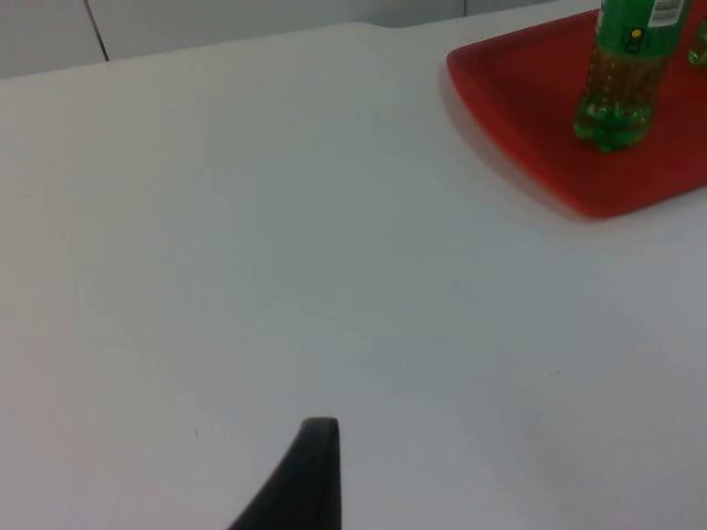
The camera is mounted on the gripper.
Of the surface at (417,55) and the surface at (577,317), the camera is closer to the surface at (577,317).
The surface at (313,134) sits 24 inches from the camera.
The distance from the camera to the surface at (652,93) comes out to 21 inches.
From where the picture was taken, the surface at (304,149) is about 24 inches away.
